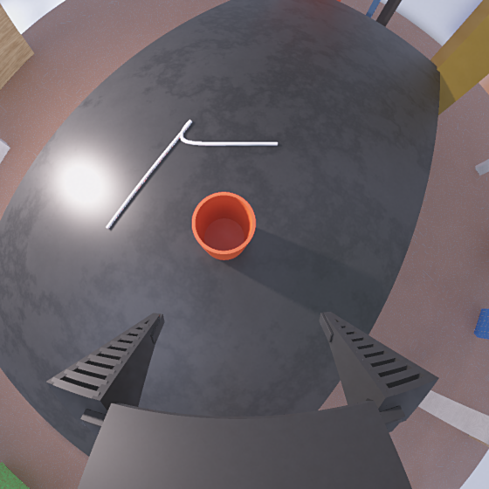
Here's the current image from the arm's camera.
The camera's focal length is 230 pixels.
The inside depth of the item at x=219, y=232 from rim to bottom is 12.0 cm.
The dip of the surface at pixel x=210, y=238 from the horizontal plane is 0°.
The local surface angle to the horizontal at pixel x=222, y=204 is 89°.
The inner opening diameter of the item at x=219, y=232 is 7.5 cm.
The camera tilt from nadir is 9°.
